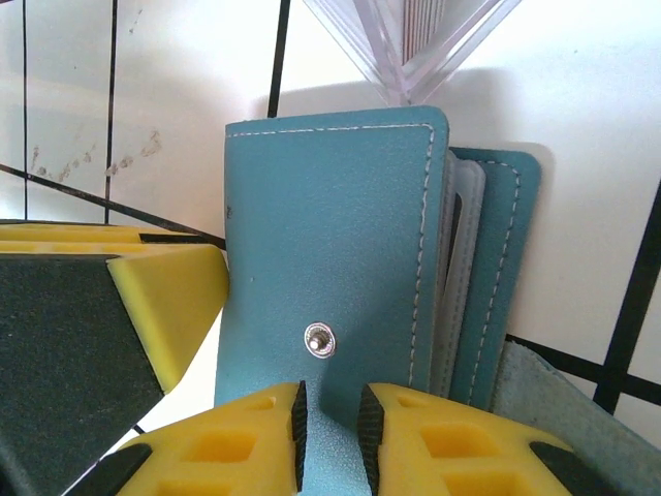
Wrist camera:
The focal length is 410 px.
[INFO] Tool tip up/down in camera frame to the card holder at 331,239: up
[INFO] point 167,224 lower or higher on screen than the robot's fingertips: higher
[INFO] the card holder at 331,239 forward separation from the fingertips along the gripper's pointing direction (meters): 0.017
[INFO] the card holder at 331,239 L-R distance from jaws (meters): 0.002 to the left
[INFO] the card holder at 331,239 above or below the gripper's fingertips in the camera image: above
